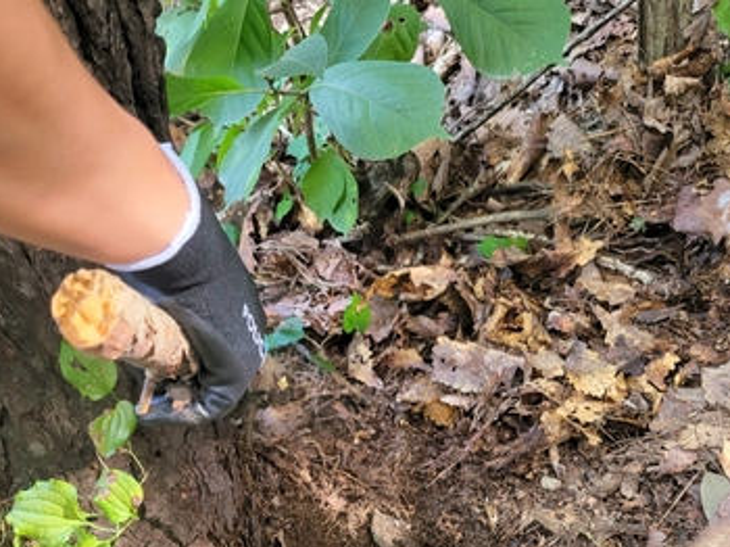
Question: Could a parallel gripper set to 30 mm close around the green leaf located at (380, 107)? Reply YES or NO.
Answer: NO

Question: Okay, and how long is the thin stick located at (472, 224)? In millimetres, please.
Answer: 169

Question: Edge to edge, how wide is the thin stick located at (472, 224)? In millimetres, please.
Answer: 9

Question: What does the work glove located at (205, 312) measure across? In millimetres, please.
Answer: 87

